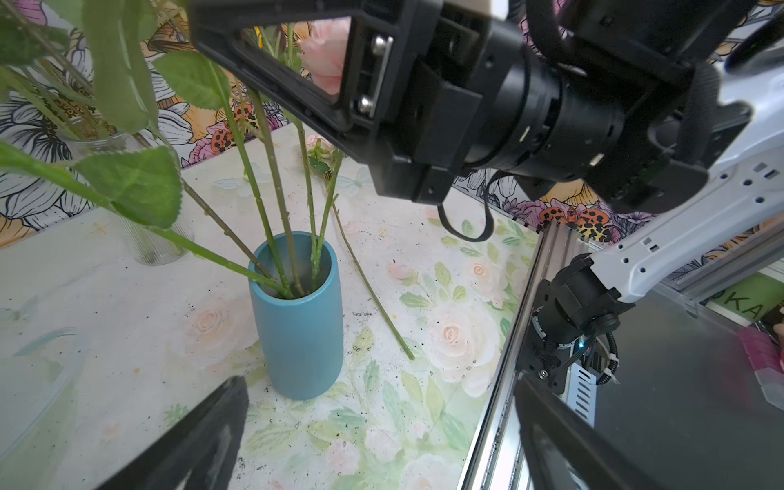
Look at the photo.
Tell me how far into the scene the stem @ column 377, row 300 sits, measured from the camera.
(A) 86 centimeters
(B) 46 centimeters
(B) 46 centimeters

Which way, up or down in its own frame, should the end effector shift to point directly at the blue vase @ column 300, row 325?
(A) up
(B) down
(B) down

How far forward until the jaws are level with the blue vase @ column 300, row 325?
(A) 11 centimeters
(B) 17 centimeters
(A) 11 centimeters

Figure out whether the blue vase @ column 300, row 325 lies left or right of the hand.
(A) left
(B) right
(A) left

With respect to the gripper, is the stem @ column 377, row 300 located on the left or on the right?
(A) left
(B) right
(A) left

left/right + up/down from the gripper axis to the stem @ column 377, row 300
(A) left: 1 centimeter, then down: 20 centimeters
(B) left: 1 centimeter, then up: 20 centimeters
(A) left: 1 centimeter, then down: 20 centimeters

